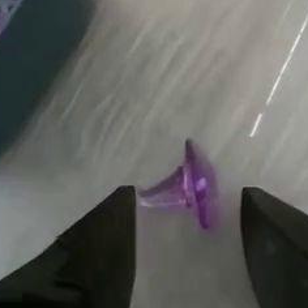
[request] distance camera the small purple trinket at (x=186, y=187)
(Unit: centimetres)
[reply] 11.7 centimetres
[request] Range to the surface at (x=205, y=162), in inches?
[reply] 4.7 inches
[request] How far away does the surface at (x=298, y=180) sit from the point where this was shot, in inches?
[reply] 4.5 inches
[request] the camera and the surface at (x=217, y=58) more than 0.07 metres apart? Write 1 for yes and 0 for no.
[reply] 1
